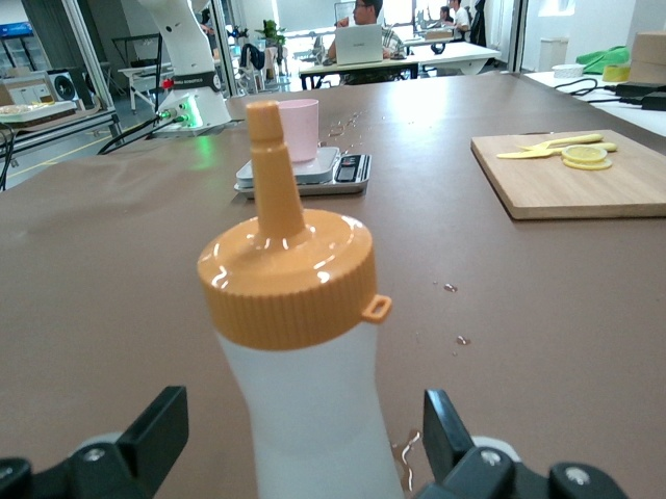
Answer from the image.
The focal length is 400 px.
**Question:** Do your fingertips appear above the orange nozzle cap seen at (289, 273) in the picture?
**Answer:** No.

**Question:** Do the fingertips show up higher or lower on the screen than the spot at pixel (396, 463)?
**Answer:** Higher.

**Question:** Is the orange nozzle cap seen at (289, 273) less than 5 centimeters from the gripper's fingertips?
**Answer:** No.

